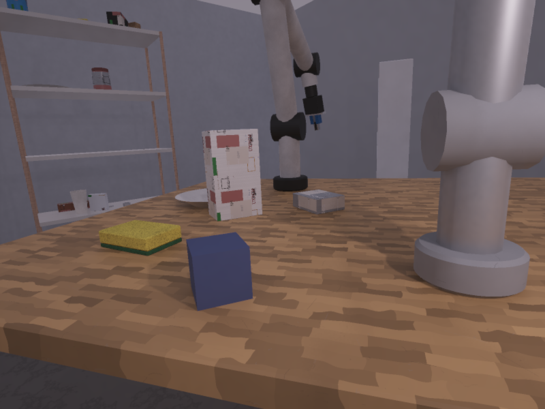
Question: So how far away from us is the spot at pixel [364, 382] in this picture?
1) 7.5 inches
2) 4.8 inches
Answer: 1

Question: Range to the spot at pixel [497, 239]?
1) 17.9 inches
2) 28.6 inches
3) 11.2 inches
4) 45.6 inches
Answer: 3

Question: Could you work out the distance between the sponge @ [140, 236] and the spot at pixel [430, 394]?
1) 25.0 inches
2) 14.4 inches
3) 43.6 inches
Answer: 2

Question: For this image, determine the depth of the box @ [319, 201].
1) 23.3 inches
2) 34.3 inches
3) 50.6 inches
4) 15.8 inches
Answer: 1

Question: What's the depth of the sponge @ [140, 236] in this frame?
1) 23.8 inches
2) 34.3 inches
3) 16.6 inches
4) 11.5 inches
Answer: 3

